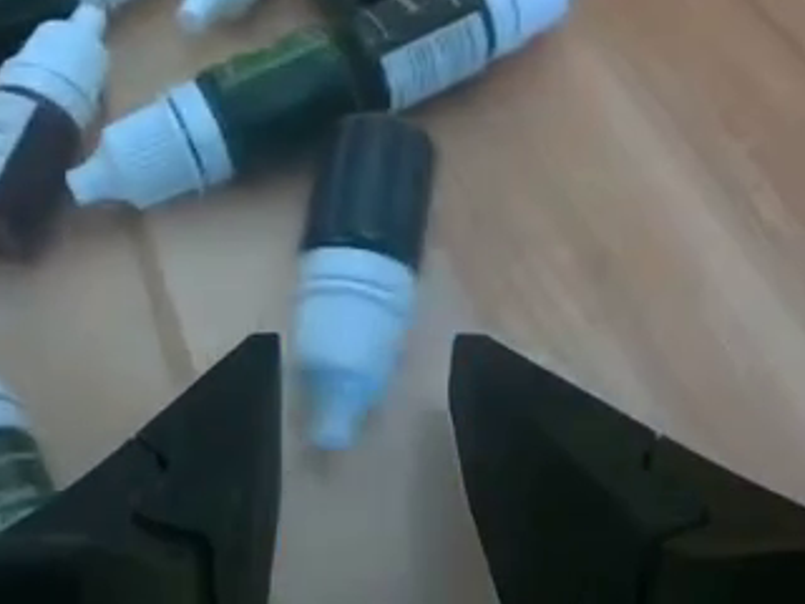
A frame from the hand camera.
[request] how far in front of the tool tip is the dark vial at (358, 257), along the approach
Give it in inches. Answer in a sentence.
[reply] The approach depth from the fingertips to the dark vial at (358, 257) is about 0.4 in.
